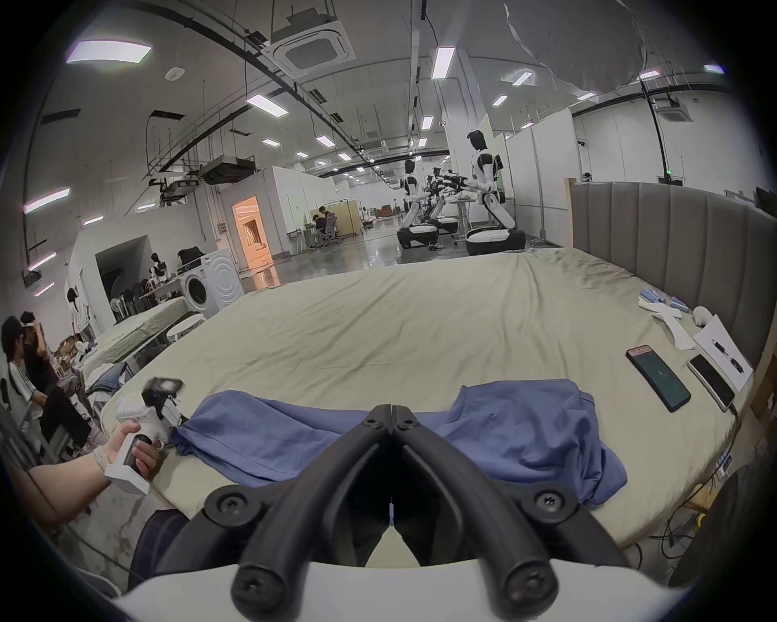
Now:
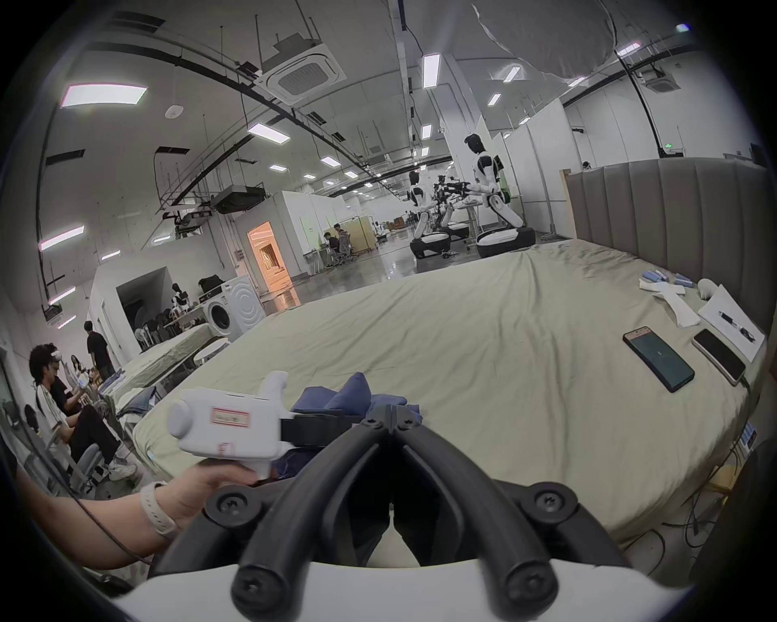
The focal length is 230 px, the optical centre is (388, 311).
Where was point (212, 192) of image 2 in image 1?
[201, 162]
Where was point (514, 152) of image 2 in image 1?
[514, 155]
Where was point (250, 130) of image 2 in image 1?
[249, 100]
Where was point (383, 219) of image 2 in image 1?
[371, 205]
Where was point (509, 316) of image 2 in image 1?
[512, 318]
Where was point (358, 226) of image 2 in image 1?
[346, 210]
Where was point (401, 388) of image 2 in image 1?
[401, 387]
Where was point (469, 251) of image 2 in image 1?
[456, 246]
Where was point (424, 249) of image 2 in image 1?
[411, 239]
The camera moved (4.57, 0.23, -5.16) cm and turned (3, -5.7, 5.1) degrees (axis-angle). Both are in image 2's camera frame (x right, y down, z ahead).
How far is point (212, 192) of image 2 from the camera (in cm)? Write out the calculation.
Same point in image 1: (201, 162)
Lens distortion: too large to triangulate
Estimated depth ≈ 570.0 cm
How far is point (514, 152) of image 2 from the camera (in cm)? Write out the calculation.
Same point in image 1: (514, 155)
Lens distortion: too large to triangulate
Estimated depth ≈ 299.6 cm
